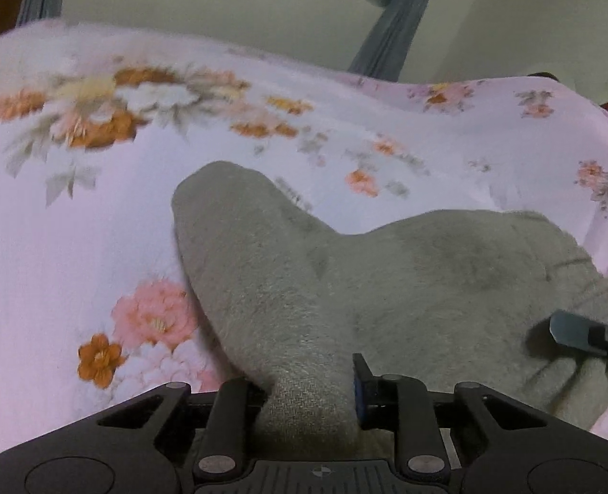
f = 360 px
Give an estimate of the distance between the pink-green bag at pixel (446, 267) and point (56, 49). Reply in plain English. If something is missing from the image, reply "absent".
absent

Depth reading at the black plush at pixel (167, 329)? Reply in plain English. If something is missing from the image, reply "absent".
absent

quick check: point (87, 264) or point (569, 47) closer to cam? Reply in plain English.
Point (87, 264), by the look of it.

Which object, the pink floral bed sheet at pixel (60, 241) or point (220, 137), has more distance to the camera? Reply in plain English. If something is missing from the image, reply "absent".
Point (220, 137) is further away.

